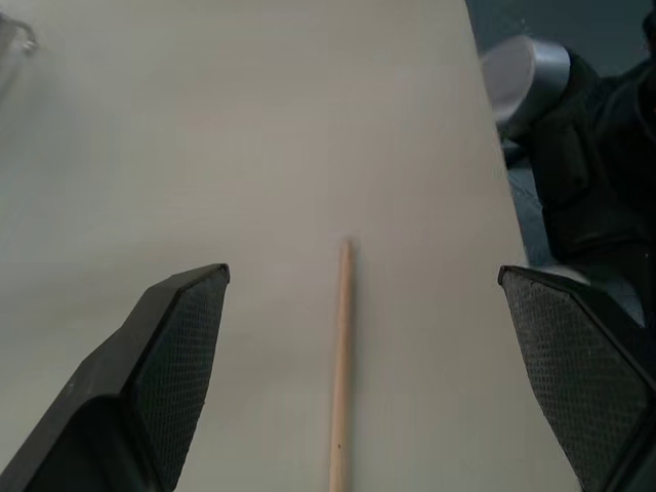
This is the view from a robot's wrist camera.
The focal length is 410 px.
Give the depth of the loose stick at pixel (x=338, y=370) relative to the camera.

about 17.1 cm

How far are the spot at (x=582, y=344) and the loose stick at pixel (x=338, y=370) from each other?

about 11.4 cm

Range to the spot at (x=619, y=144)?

about 26.9 cm

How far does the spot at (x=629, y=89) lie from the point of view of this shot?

about 25.9 cm

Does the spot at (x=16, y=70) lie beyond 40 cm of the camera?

no

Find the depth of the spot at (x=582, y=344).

about 7.1 cm

